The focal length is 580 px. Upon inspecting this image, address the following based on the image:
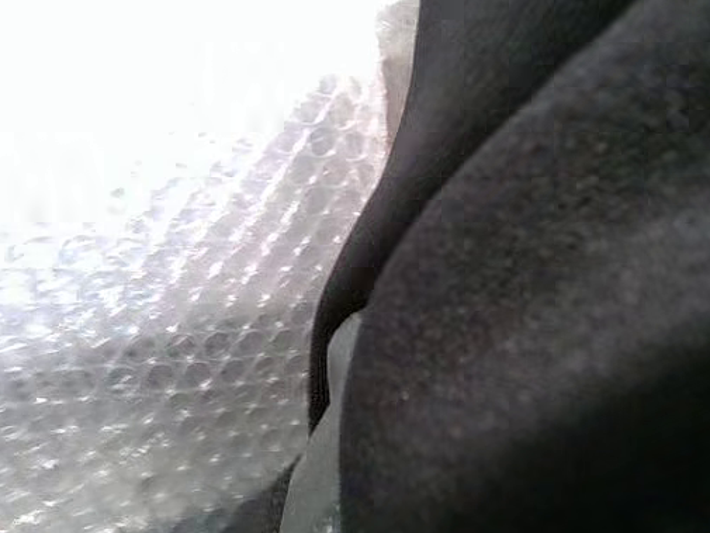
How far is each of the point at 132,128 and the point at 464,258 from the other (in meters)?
0.09

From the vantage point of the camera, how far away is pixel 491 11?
0.11 metres

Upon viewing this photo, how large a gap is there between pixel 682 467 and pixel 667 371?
0.57 inches

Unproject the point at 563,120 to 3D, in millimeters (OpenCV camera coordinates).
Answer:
(30, -21, 82)

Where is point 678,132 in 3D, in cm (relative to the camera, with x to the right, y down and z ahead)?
(4.2, -1.7, 7.2)

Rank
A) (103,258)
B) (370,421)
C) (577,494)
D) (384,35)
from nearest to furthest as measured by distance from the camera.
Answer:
(577,494) → (370,421) → (103,258) → (384,35)

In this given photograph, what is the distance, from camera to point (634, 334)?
74 mm

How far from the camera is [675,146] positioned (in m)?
0.07

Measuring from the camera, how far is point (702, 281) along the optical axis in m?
0.07

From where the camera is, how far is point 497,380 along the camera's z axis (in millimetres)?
89

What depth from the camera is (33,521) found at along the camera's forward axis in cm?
14.8

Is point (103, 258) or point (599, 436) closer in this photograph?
point (599, 436)

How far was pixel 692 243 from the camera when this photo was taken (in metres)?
0.07

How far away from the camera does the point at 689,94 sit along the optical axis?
0.07 metres

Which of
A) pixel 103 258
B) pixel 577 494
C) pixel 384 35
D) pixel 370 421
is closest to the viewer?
pixel 577 494

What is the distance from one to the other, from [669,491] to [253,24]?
0.15 meters

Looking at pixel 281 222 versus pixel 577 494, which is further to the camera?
pixel 281 222

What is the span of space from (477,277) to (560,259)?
1.6 cm

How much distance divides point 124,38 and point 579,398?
0.442 feet

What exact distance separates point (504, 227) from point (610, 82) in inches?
1.00

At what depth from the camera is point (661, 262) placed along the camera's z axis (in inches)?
2.89

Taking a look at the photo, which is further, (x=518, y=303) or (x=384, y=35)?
(x=384, y=35)

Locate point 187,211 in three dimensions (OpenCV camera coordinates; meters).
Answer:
(-0.043, -0.014, 0.152)
